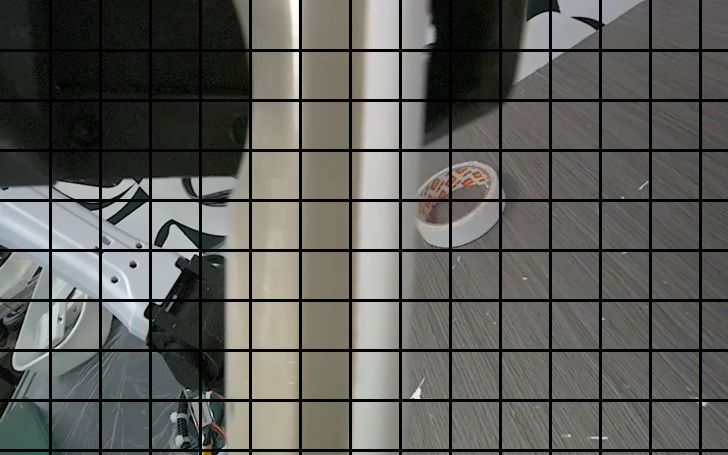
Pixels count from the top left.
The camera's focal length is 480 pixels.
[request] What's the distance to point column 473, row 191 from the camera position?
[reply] Roughly 528 millimetres from the viewpoint.
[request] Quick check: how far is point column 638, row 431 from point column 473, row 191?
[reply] About 265 millimetres, straight-line.
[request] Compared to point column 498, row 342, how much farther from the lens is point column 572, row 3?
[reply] Around 264 millimetres, I think.
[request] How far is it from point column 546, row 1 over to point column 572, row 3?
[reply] Estimated: 36 millimetres.
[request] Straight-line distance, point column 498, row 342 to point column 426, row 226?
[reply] approx 137 millimetres
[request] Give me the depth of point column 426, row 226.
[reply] I'd say 497 millimetres.
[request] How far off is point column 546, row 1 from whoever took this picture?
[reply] The depth is 656 millimetres.
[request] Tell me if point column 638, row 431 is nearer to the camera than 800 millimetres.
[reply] yep
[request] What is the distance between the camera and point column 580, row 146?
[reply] Around 498 millimetres.
